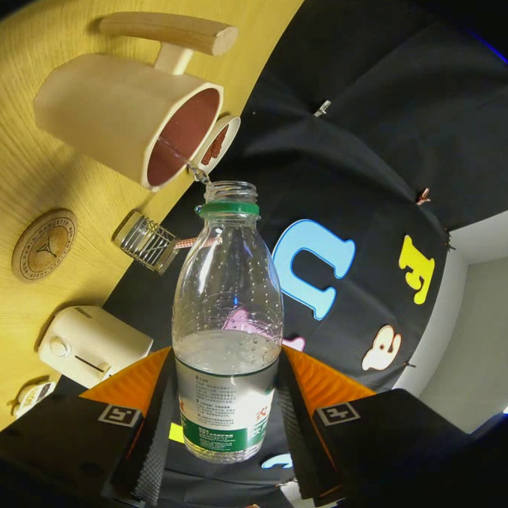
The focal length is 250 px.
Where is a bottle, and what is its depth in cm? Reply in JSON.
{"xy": [227, 309], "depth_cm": 10.6}
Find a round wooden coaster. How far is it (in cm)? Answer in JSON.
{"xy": [46, 239], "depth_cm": 20.3}
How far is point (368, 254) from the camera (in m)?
0.88
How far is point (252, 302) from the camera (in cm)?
10.8
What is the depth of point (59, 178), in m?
0.18
